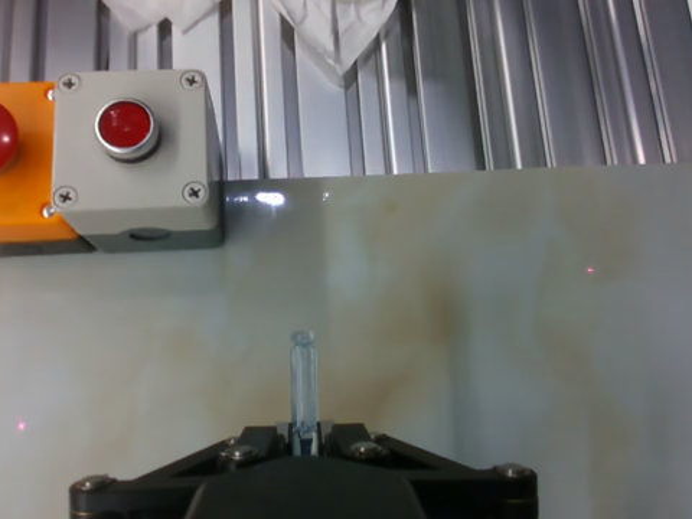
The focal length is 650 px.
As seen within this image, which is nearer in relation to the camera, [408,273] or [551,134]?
[408,273]

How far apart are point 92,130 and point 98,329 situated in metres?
0.121

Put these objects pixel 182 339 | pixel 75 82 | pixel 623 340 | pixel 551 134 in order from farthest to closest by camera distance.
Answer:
pixel 551 134 > pixel 623 340 > pixel 182 339 > pixel 75 82

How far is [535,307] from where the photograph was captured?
399mm

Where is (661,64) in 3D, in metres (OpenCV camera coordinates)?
(0.211, -0.131, 0.447)

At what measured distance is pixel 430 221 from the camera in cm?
40.5

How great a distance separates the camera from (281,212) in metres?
0.397

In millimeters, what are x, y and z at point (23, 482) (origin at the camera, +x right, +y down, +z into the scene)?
(-175, 121, 349)

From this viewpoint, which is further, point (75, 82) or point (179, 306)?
point (179, 306)

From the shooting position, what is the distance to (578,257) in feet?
1.340

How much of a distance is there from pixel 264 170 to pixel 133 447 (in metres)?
0.180

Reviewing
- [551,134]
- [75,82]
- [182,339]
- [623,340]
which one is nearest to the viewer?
[75,82]

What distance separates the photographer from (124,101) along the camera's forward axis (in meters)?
0.304

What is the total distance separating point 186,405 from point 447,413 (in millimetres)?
149

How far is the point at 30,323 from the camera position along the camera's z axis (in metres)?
0.368

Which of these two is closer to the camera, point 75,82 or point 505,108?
point 75,82

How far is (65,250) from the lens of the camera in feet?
1.206

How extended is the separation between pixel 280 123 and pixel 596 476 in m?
0.281

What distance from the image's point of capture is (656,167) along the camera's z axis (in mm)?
427

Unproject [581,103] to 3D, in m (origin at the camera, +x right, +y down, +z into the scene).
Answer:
(0.154, -0.103, 0.436)

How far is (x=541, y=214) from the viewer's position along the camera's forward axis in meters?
0.413

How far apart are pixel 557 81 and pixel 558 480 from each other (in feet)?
0.823

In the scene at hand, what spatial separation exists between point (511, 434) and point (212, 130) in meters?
0.240
